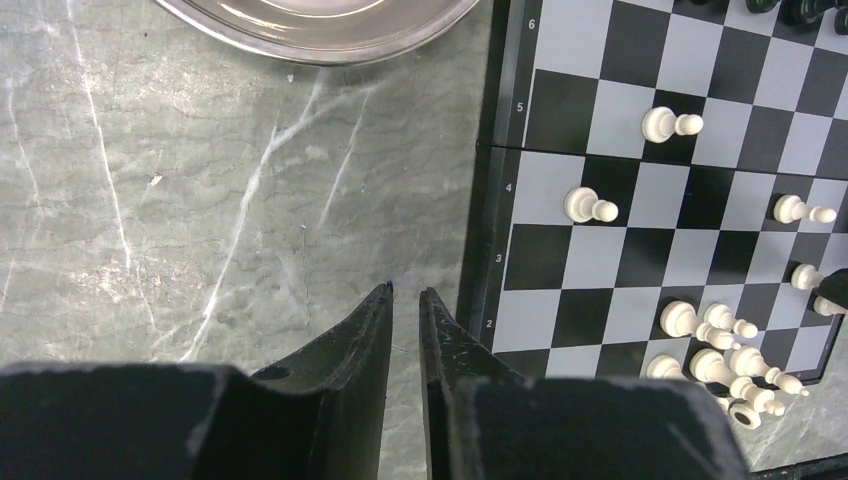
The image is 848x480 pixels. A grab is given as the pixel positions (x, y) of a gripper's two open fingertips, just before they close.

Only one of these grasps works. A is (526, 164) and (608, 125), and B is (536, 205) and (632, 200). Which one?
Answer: B

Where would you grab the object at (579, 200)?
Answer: [[530, 212], [637, 196]]

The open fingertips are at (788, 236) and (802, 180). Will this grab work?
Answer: Yes

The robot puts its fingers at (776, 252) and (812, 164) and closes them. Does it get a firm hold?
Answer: Yes

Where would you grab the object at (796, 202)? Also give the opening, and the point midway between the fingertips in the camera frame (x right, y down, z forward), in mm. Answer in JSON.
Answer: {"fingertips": [[787, 239], [799, 178]], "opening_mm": 35, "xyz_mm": [206, -19, 237]}

